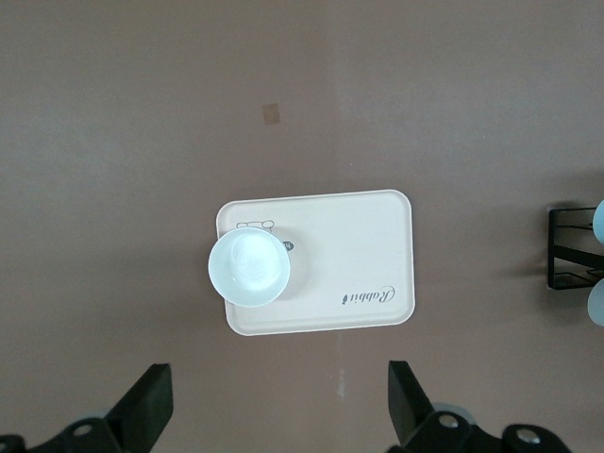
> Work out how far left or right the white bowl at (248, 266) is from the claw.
left: 7.9 centimetres
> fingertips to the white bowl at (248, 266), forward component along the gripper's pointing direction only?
~40.8 centimetres
